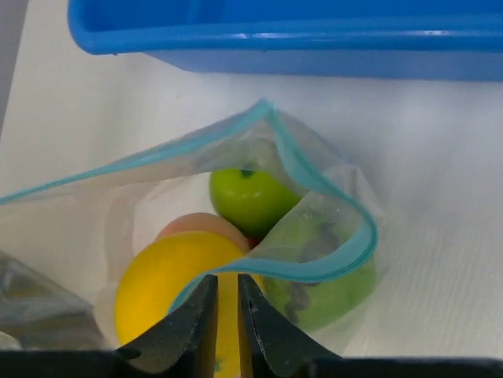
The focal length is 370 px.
The yellow fruit at (174,260) sits 0.037 m from the gripper's fingertips.
The forward distance from the fingertips along the gripper's axis to the bag at (89,232) is 0.220 m.
In the photo, the bag at (89,232) is found to the left of the gripper.
